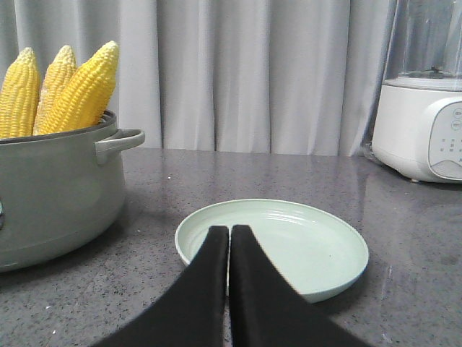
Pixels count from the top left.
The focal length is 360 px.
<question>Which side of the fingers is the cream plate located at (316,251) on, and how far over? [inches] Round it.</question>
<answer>right by 4 inches</answer>
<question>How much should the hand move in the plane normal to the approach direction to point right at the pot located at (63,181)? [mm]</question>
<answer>left by 155 millimeters and down by 67 millimeters</answer>
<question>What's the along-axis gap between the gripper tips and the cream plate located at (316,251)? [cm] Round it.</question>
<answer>approximately 22 centimeters</answer>
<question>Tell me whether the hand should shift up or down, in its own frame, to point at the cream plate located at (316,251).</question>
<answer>down</answer>
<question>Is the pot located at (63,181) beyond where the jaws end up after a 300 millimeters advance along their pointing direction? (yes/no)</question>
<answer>no</answer>
